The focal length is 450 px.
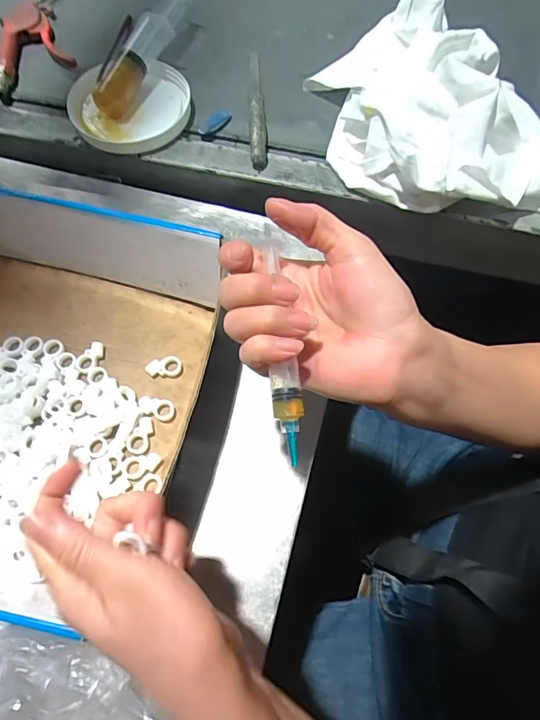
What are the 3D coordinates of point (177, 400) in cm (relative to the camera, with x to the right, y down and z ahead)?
(-8.1, 3.6, 39.5)

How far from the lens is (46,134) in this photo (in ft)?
1.626

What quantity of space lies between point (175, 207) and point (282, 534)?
351 mm

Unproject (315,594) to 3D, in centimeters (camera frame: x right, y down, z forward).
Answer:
(5.6, 28.8, 55.5)

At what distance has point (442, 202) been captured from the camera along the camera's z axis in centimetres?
44.0

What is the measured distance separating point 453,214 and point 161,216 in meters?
0.303

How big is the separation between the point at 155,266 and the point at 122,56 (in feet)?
0.822

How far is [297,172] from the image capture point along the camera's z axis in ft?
1.554

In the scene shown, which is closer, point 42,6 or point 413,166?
point 413,166

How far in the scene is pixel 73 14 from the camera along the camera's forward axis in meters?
0.564

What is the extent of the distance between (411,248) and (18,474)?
43.6 cm

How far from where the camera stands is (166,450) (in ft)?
1.232

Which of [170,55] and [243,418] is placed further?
[170,55]

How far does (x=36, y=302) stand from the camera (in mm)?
434

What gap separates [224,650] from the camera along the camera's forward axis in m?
0.190

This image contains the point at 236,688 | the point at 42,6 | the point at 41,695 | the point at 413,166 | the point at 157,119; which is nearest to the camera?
the point at 236,688

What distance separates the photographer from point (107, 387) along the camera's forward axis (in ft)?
1.275

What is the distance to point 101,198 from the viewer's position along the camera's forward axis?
496 mm

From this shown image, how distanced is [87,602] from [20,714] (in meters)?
0.153

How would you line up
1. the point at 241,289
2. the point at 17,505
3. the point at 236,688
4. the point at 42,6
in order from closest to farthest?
the point at 236,688
the point at 241,289
the point at 17,505
the point at 42,6

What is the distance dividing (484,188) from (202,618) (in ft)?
1.347

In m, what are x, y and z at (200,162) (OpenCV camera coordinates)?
(-0.074, -0.208, 0.478)

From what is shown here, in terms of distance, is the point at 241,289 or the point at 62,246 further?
the point at 62,246
